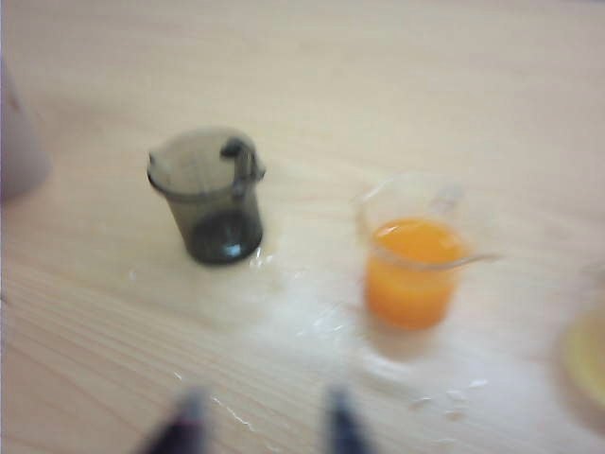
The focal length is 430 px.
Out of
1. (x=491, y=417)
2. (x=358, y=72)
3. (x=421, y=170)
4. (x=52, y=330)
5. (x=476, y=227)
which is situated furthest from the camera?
(x=358, y=72)

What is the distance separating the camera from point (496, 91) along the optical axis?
1.263 ft

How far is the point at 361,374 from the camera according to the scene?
0.726 feet

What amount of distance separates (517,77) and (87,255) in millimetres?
389

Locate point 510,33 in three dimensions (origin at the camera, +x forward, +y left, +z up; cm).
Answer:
(45.5, -21.4, 20.2)

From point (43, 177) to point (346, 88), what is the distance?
0.860 ft

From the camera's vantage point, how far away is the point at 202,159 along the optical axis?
263 millimetres

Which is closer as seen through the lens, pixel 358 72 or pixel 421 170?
pixel 421 170

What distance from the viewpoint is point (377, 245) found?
0.223m

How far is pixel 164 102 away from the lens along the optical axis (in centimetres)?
39.5

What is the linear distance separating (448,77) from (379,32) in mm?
110

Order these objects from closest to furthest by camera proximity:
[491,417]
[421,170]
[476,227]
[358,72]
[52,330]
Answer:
[491,417] < [52,330] < [476,227] < [421,170] < [358,72]

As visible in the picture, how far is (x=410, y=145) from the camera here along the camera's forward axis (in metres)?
0.340

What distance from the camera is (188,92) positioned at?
40.5 cm

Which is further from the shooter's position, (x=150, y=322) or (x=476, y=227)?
(x=476, y=227)

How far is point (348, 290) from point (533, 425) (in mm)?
111

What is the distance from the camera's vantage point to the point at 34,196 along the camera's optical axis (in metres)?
0.319

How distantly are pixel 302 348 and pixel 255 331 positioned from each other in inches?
1.11

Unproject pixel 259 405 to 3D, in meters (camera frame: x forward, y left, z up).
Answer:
(0.214, 0.024, -0.089)

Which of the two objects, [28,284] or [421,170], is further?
[421,170]

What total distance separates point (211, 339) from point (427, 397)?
0.117m

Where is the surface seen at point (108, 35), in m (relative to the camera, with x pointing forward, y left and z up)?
(0.493, 0.228, 0.217)

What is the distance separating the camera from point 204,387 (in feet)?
0.724
